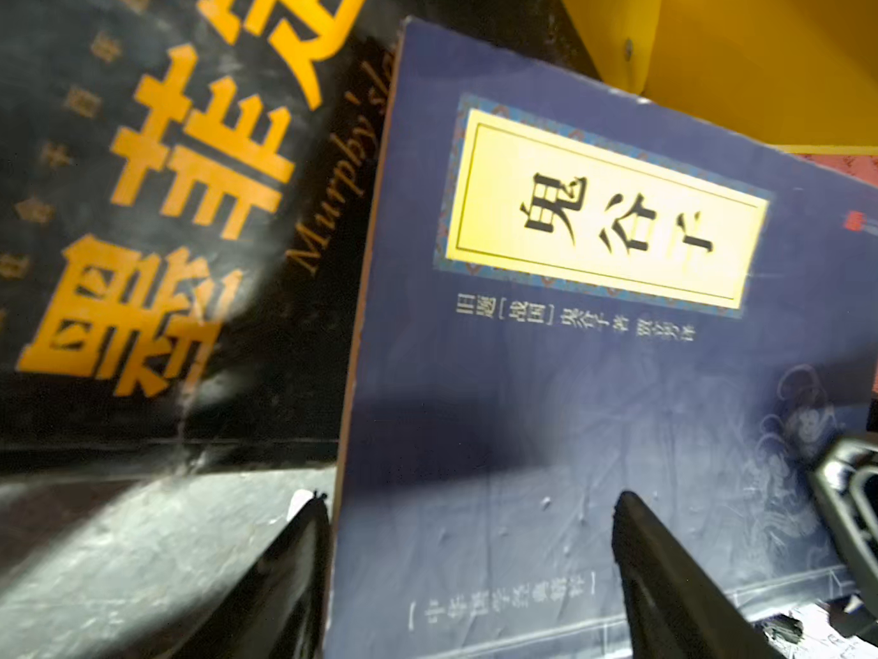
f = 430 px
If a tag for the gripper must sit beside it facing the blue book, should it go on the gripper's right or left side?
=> Right
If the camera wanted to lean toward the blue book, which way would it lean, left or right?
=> Right
